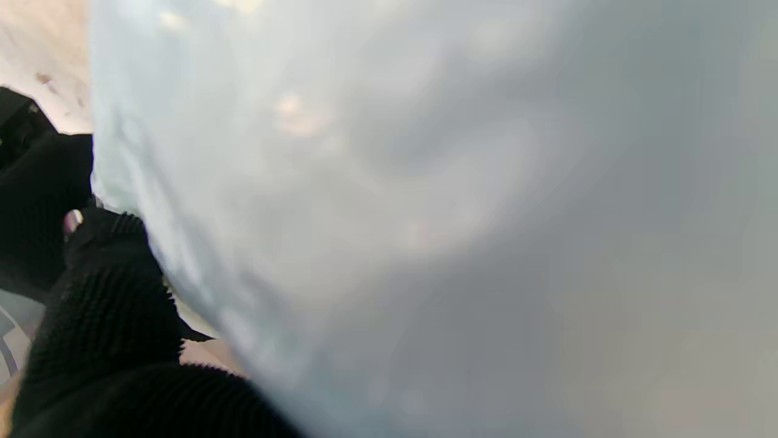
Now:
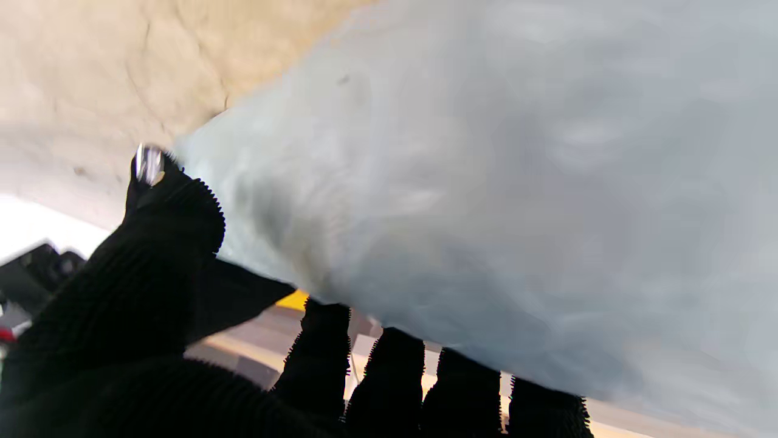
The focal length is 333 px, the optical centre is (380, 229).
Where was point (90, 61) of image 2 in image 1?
out of view
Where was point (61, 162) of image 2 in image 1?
[26, 60]
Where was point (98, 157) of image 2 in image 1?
[63, 66]
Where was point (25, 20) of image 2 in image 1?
out of view
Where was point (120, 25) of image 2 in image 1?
out of view
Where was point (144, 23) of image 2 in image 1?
out of view
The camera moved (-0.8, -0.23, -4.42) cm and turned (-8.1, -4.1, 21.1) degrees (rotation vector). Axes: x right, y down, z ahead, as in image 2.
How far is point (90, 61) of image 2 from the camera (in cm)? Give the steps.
In image 1: out of view, so can't triangulate
Estimated depth ≈ 18.0 cm
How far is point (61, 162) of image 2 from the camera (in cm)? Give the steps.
In image 1: (26, 60)
Lens distortion: too large to triangulate
Estimated depth ≈ 36.3 cm
